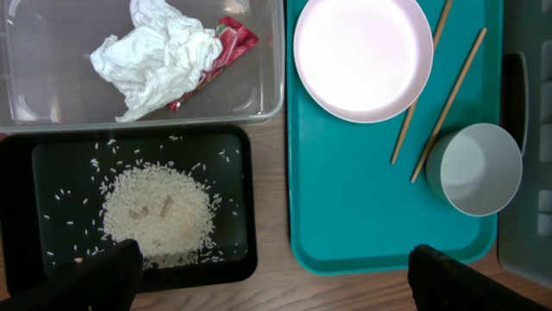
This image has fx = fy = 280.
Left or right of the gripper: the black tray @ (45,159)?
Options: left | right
left
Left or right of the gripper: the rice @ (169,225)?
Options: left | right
left
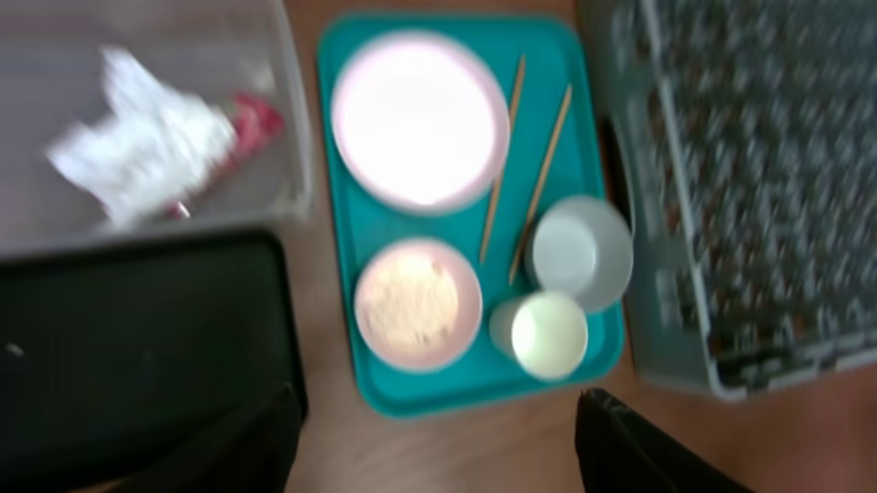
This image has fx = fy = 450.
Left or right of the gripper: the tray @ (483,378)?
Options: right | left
right
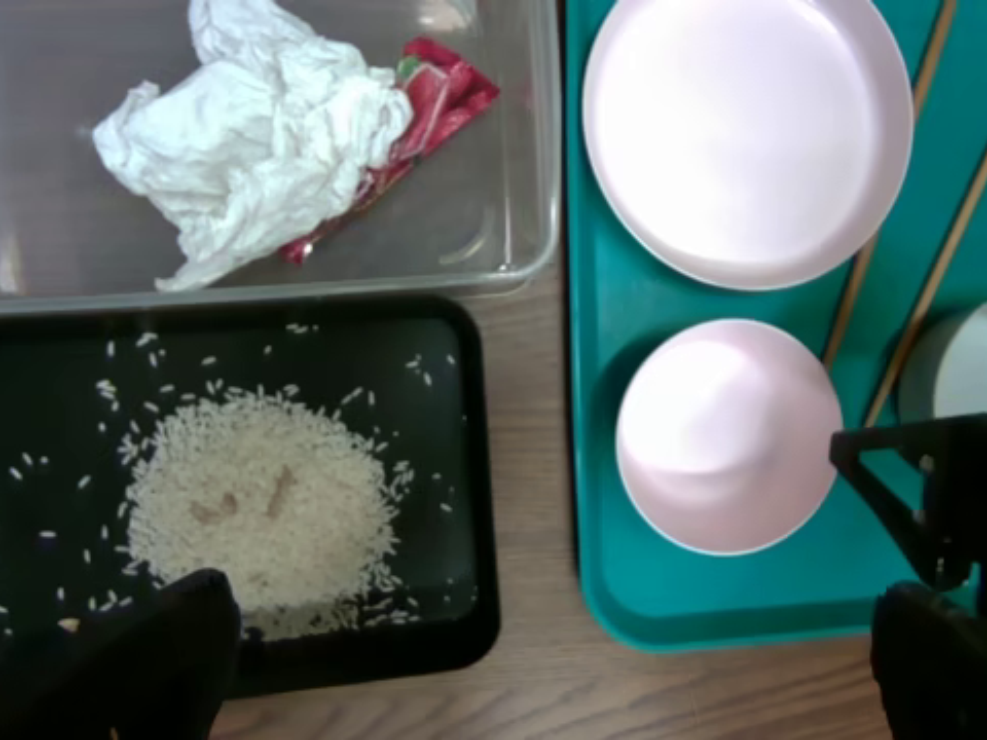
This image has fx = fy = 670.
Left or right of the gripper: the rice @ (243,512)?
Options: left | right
left
